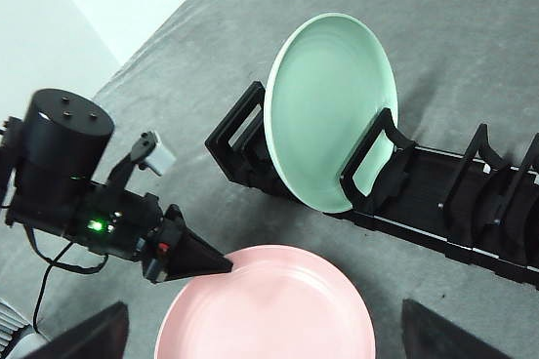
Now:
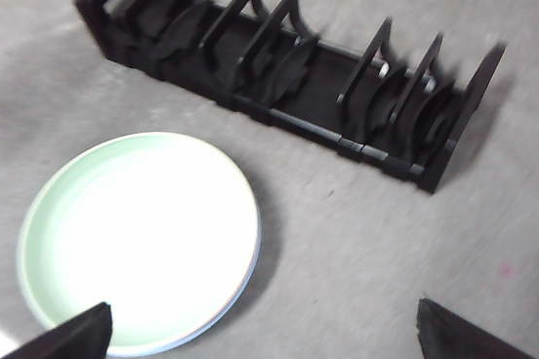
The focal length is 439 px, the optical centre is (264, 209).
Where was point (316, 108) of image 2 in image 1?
[420, 211]
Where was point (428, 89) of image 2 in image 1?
[537, 183]
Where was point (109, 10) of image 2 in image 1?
[232, 144]
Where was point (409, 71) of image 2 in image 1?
[513, 169]
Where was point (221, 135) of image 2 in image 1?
[329, 242]
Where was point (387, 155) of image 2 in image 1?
[497, 258]
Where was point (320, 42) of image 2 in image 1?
[417, 148]
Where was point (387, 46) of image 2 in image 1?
[486, 147]
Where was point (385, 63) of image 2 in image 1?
[486, 164]
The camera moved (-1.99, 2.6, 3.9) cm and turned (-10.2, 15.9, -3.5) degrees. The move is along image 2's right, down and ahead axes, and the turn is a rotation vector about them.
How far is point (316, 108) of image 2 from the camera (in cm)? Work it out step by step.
In image 1: (420, 211)
Lens distortion: small
Without the rotation = (420, 211) rotated by (10.2, -15.9, 3.5) degrees = (295, 139)
Disparity in y = 139 − 108 = 31 px
Pixels from centre = 139 − 209 = -70 px
Depth = (focal length × move down − pixels from centre × move ahead) / disparity = (439 × 2.6 − (-70) × 3.9) / 31 = (1141.4 − (-273)) / 31 = 1414.4 / 31 = 45.6 cm
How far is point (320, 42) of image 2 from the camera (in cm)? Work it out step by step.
In image 1: (417, 148)
Lens distortion: small
Without the rotation = (417, 148) rotated by (10.2, -15.9, 3.5) degrees = (298, 77)
Disparity in y = 77 − 42 = 35 px
Pixels from centre = 77 − 209 = -132 px
Depth = (focal length × move down − pixels from centre × move ahead) / disparity = (439 × 2.6 − (-132) × 3.9) / 35 = (1141.4 − (-514.8)) / 35 = 1656.2 / 35 = 47.3 cm
